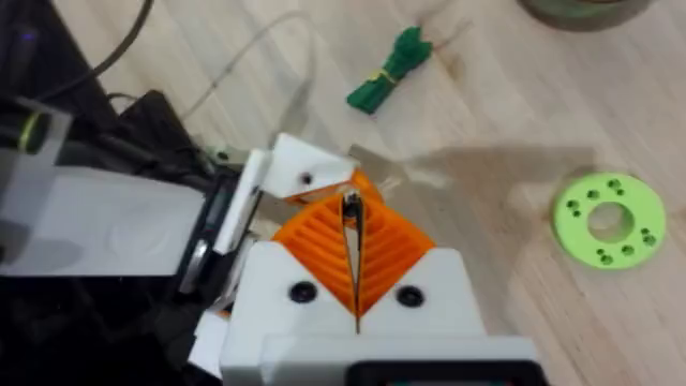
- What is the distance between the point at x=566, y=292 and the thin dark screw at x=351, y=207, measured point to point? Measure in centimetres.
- I get 30.5 cm.
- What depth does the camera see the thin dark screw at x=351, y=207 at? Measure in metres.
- Looks like 0.190 m.
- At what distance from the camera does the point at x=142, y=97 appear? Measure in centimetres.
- The point at x=142, y=97 sits about 46.7 cm away.
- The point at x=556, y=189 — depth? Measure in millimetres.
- Approximately 380 mm.
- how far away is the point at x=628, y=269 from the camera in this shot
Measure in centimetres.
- 37.2 cm or so.
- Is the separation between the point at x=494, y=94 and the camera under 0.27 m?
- No
